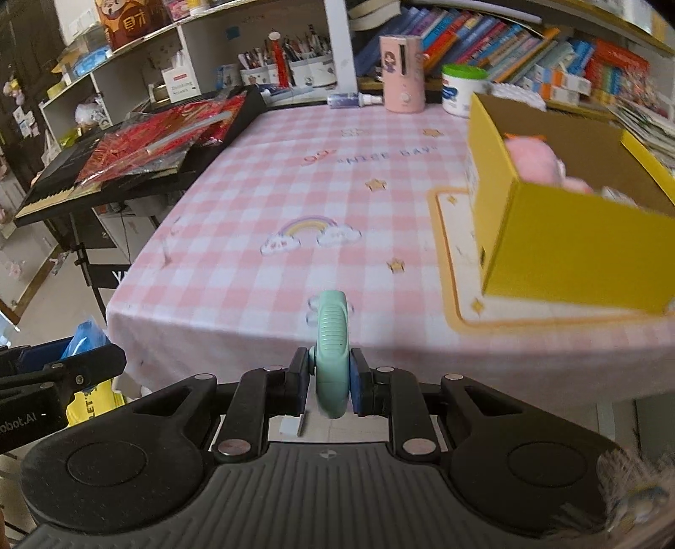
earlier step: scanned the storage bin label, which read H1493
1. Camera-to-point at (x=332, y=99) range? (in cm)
60.9 centimeters.
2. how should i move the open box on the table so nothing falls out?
keep it upright and level
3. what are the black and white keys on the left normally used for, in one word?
music
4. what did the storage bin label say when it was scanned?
it read H1493
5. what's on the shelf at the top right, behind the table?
it's a row of colourful books.
